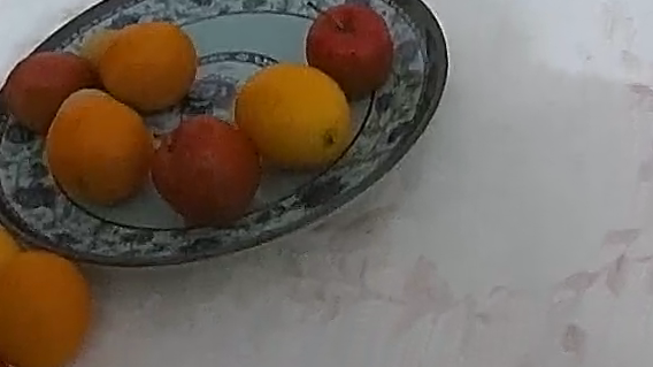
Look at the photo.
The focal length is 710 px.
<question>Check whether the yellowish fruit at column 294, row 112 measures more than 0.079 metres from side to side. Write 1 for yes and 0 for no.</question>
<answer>0</answer>
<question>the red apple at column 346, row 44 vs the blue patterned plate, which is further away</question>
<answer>The blue patterned plate.</answer>
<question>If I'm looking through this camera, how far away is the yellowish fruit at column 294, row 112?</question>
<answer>0.21 metres.</answer>
